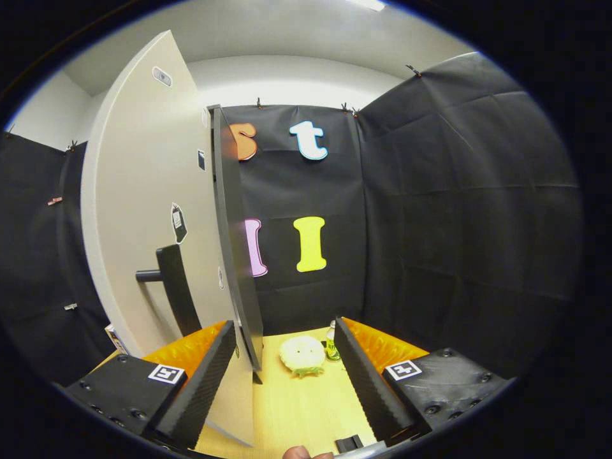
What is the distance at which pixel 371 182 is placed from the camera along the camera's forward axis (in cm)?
110.0

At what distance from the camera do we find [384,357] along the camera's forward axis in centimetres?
8.6

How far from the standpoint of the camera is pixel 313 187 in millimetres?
1053

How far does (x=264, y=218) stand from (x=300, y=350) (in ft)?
2.236

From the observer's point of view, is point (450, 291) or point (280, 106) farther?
point (280, 106)

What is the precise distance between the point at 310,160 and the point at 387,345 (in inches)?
41.88

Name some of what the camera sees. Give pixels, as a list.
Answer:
- small green bottle (330,345)
- black bar handle (177,287)

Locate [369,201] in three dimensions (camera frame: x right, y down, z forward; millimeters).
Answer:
(358, -179, 1132)

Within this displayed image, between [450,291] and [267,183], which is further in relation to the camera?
[267,183]

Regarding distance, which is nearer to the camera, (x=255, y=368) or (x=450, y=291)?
(x=255, y=368)

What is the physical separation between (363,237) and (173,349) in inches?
45.17

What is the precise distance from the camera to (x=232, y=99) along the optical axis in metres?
0.917

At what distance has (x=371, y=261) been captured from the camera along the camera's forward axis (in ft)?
3.717

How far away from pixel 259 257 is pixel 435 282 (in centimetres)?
82.0

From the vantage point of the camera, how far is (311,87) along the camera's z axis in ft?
3.453

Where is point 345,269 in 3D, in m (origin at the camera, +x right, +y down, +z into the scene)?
(0.225, 0.252, 1.133)

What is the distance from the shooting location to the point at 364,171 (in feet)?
3.734

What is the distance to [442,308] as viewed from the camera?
680mm
